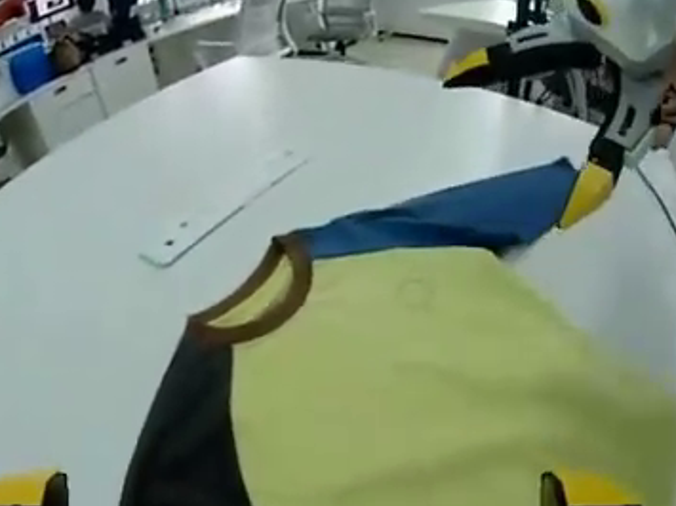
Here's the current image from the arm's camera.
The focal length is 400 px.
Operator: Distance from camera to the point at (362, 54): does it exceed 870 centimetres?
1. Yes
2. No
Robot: 2
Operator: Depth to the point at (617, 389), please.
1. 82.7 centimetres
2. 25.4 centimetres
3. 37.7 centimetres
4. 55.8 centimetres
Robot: 2
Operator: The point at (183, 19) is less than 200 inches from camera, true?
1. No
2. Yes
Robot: 2
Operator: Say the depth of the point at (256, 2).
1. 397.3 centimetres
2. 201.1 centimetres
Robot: 2
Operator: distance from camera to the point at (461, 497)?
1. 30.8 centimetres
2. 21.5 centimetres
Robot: 2
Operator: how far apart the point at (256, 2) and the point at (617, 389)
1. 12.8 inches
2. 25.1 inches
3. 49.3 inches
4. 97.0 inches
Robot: 4
